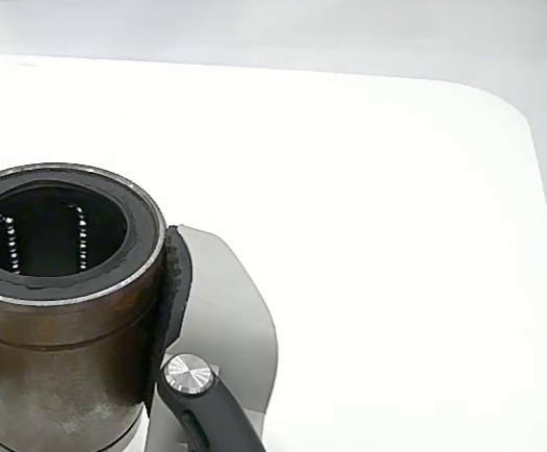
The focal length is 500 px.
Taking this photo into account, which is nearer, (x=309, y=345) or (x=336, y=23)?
(x=309, y=345)

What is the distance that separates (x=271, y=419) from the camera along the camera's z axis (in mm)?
190

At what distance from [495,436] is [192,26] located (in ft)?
7.244

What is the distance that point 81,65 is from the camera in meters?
0.397

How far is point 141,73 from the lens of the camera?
38.7cm

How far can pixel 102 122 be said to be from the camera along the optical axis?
0.333 m

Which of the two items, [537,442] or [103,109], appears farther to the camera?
[103,109]

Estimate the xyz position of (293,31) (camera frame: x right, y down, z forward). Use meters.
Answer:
(0.061, -0.761, 2.121)

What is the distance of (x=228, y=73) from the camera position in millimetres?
387

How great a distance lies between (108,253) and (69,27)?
7.964ft

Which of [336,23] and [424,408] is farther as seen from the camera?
[336,23]

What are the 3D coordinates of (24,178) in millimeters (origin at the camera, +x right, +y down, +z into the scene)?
(-57, -11, 105)

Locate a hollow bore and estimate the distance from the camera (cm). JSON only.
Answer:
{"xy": [51, 232], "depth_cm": 11.1}

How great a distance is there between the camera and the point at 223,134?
32.7cm

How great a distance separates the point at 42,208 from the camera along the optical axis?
0.107 m

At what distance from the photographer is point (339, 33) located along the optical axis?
6.932 ft

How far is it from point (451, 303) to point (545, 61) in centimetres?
203.1

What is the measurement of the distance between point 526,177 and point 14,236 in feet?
0.912
